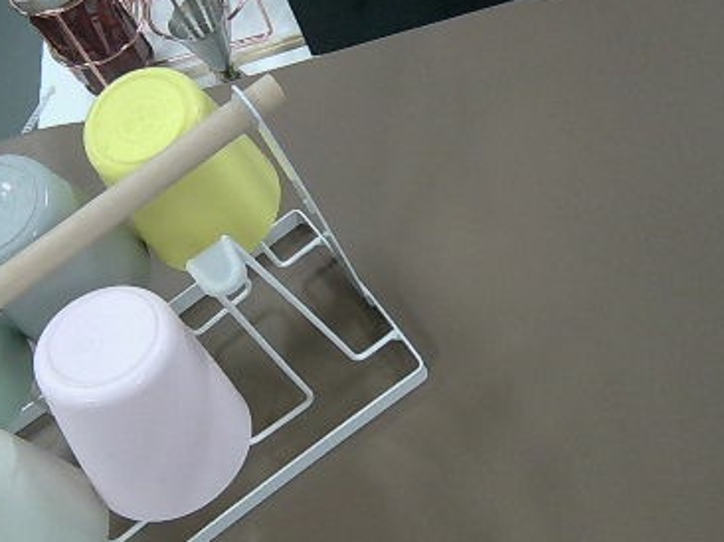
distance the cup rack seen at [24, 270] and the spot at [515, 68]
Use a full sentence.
The straight-line distance between the cup rack seen at [24, 270] and the spot at [515, 68] is 32.5 cm.
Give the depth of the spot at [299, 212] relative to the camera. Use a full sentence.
Seen from the camera, the spot at [299, 212] lies at a depth of 53.8 cm.
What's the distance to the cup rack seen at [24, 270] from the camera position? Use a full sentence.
Relative to the camera, the cup rack seen at [24, 270] sits at a depth of 35.5 cm.
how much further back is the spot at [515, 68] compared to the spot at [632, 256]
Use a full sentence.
The distance from the camera to the spot at [515, 68] exceeds that to the spot at [632, 256] by 7.6 cm.
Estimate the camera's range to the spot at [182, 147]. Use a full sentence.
The camera depth at the spot at [182, 147] is 36.2 cm.
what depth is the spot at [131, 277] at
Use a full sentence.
Seen from the camera, the spot at [131, 277] lies at a depth of 44.0 cm.
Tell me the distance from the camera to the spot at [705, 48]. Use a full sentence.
Seen from the camera, the spot at [705, 48] lies at a depth of 53.1 cm.
